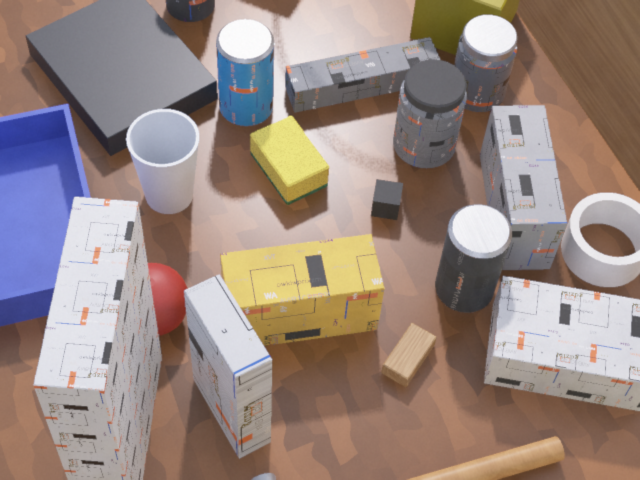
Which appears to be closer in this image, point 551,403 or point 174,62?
point 551,403

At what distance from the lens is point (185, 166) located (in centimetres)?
130.0

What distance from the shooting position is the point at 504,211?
1.31 metres

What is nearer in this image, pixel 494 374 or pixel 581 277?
pixel 494 374

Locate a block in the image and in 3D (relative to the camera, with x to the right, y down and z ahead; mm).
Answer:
(408, 354), at (93, 121, 1270)

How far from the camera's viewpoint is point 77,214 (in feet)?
3.35

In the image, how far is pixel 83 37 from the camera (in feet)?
4.82

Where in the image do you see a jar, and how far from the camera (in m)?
(486, 60), 1.394 m

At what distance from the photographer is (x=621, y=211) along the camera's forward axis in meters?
1.37

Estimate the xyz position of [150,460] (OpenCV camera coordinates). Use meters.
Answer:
(-0.171, 0.222, 1.217)

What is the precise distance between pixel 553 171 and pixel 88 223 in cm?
54.3

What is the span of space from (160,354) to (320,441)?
0.19 metres

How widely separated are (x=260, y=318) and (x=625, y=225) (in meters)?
0.45

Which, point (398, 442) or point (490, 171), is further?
point (490, 171)

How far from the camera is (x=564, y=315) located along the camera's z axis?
125.4 centimetres

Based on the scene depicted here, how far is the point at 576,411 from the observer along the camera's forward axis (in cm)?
126.6

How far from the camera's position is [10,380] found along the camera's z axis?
1.26 metres

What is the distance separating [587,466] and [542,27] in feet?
2.73

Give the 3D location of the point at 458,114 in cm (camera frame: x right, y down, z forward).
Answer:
(15.5, -14.1, 135.4)
